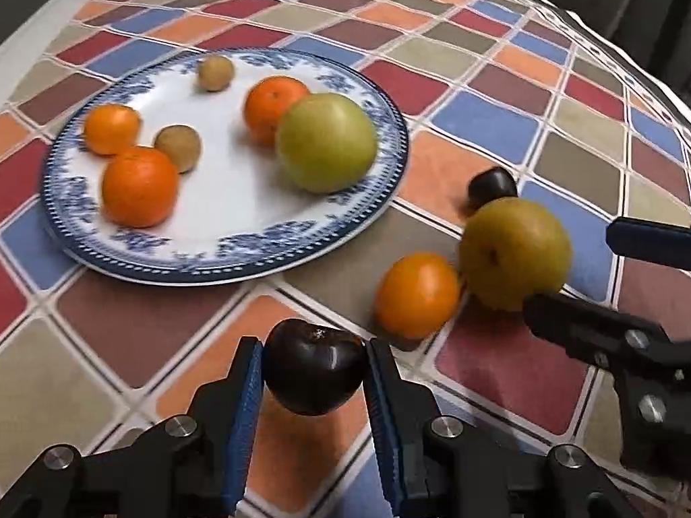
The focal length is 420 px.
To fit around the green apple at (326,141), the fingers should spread 46 mm.
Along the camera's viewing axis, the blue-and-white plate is 193 mm out.
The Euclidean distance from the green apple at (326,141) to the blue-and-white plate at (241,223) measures 55 mm.
